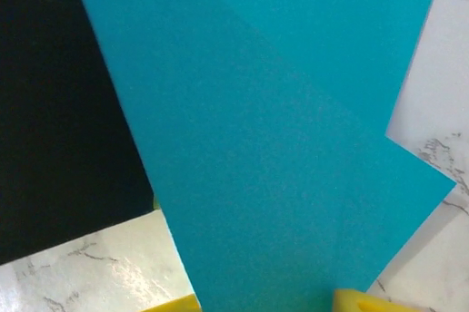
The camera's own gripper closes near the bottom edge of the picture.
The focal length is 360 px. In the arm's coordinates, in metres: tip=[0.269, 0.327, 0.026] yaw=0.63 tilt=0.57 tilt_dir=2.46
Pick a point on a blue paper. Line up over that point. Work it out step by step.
Blue paper: at (289, 199)
Spot straight below the gripper: (284, 305)
Offset right in the image: about 0.004 m
Offset up in the image: about 0.026 m
Image right, in the arm's axes = (cos(yaw), sin(yaw)) = (cos(0.63), sin(0.63)) = (0.808, 0.589)
Image up, in the arm's axes = (-sin(yaw), cos(yaw)) = (-0.589, 0.808)
Move = offset right * image right + offset up * image up = 0.004 * (0.808, 0.589) + 0.026 * (-0.589, 0.808) = (-0.012, 0.023) m
New position = tip + move = (0.269, 0.327) + (-0.012, 0.023) = (0.257, 0.350) m
Distance to move = sqrt((-0.012)^2 + 0.023^2) = 0.026 m
Already lined up (within 0.02 m)? 0.026 >= 0.02, so no
